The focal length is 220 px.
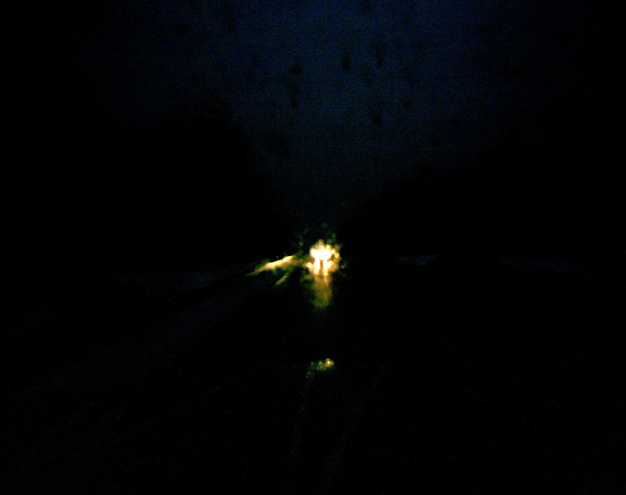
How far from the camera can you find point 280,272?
13.6 m

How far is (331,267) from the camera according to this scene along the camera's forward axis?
19.2 m

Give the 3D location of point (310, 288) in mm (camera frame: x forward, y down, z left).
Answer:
(9418, 1642, 141)

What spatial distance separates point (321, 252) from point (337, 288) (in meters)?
23.3

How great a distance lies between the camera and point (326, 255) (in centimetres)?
3241

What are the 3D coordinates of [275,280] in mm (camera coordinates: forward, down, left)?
(11184, 1526, 1974)

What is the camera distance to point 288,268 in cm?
1698

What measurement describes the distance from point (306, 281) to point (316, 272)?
456 centimetres

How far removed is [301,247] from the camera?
60187 millimetres

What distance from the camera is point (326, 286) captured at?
9.63 m

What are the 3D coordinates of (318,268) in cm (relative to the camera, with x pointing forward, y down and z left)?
(1841, 159, -35)

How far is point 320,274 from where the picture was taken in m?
14.5

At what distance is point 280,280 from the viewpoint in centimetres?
1159

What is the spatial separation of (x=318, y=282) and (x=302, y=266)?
8867 millimetres

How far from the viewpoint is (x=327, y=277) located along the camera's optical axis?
12.9 m
